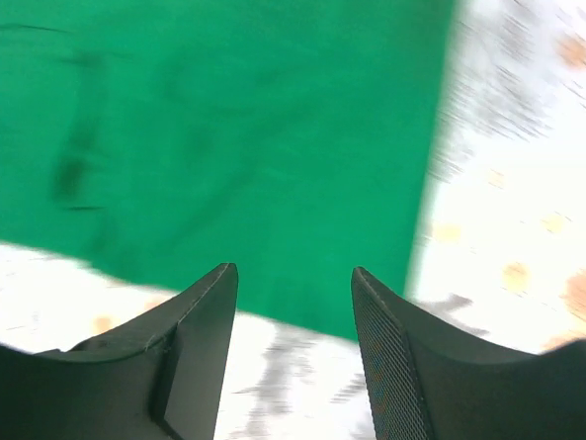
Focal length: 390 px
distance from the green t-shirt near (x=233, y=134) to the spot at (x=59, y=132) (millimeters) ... 117
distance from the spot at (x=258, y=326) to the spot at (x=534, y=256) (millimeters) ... 163
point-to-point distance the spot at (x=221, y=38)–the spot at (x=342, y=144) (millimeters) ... 107
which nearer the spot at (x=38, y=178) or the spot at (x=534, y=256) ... spot at (x=534, y=256)
